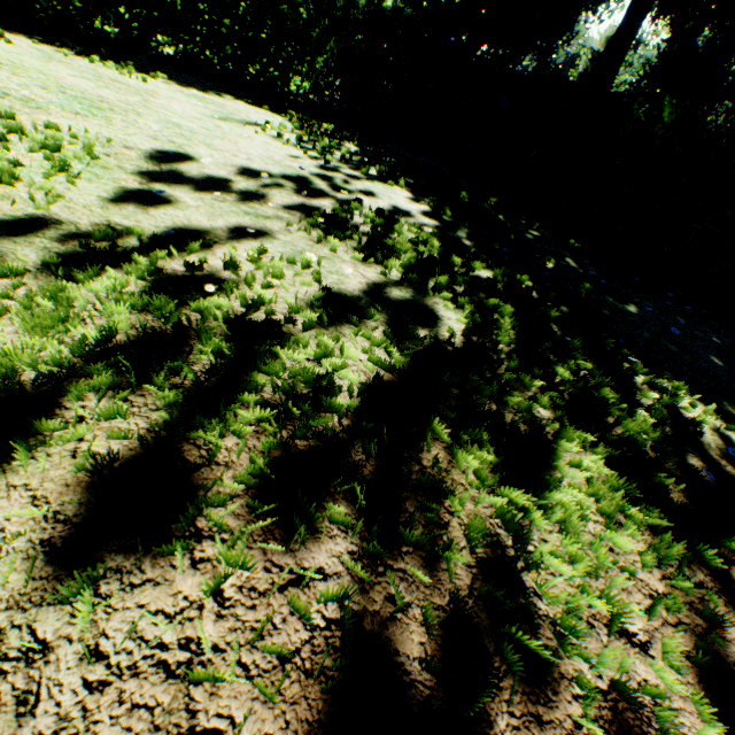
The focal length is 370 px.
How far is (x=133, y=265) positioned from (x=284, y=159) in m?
3.22

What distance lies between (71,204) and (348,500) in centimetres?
269

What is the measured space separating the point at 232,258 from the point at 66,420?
1.30 m

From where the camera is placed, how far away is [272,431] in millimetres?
1437

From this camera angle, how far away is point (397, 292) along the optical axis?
275cm

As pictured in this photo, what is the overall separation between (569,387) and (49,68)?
6498 mm

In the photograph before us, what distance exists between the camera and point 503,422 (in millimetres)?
1898

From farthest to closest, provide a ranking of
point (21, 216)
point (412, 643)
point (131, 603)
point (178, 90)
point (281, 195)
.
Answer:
point (178, 90) → point (281, 195) → point (21, 216) → point (412, 643) → point (131, 603)

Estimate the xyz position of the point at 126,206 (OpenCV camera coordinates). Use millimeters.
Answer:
(-1715, -1150, 2619)

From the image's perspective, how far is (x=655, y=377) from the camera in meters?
3.05

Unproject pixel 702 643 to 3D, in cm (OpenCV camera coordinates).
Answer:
(129, 106, 141)

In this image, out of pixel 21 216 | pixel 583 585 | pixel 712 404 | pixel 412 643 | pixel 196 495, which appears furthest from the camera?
pixel 712 404

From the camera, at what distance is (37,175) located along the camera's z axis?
2.60 meters

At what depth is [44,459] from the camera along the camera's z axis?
1217 mm

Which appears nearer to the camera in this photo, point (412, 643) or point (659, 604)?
point (412, 643)

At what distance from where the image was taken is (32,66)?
164 inches

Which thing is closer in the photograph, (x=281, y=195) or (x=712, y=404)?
(x=712, y=404)

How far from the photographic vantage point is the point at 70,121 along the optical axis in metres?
3.40

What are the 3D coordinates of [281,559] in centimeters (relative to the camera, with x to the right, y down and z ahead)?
(-28, 63, 121)

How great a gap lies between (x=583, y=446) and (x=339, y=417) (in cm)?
139

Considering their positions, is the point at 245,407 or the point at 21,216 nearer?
the point at 245,407

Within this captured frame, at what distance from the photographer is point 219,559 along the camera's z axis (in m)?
1.13

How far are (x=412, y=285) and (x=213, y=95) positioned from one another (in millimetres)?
5808
